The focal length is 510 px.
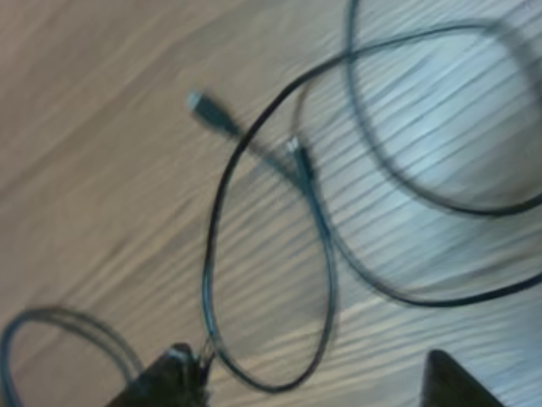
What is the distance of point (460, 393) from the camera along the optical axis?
0.072m

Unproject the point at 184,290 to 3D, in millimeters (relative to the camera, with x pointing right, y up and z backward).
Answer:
(-64, -66, -394)

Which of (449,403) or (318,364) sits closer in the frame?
(449,403)

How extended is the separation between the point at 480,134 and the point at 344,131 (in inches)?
3.31

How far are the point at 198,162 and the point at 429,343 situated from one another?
0.202m

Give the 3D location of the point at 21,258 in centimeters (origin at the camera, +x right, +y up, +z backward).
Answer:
(-21.5, -4.7, -46.0)

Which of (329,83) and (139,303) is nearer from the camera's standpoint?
(329,83)

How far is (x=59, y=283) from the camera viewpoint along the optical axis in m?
0.445

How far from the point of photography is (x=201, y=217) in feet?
1.241

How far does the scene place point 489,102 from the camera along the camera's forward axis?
28.4 cm

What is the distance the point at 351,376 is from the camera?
0.349m

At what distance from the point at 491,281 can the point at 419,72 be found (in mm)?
135

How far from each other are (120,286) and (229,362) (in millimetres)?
108

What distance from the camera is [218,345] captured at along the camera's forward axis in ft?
1.278

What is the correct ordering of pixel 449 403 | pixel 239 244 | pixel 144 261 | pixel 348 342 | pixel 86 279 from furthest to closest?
pixel 86 279 → pixel 144 261 → pixel 239 244 → pixel 348 342 → pixel 449 403

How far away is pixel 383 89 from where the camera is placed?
309mm

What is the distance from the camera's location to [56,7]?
0.404m

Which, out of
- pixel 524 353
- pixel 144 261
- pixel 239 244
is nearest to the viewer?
pixel 524 353

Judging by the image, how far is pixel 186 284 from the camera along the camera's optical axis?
0.393 m

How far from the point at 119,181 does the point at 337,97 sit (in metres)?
0.186

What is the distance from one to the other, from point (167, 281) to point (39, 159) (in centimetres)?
15.0

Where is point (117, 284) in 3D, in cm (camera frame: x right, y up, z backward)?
(-12.1, -6.5, -42.0)

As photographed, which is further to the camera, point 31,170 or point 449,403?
point 31,170
